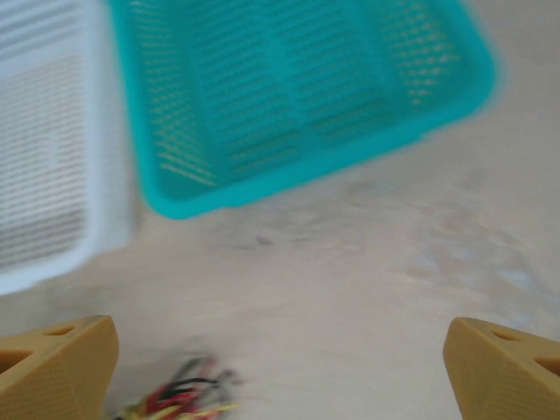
Operator: Moving the teal basket seen at (257, 96) toward the white basket seen at (66, 210): is that a move to the left or to the right in this view?
Robot: left
Operator: Quick question: up or down in the image to get the gripper away from the teal basket seen at (257, 96)?
Robot: down
Operator: When the white basket seen at (66, 210) is moved to the teal basket seen at (257, 96), is the motion up or down in the image?
Robot: up
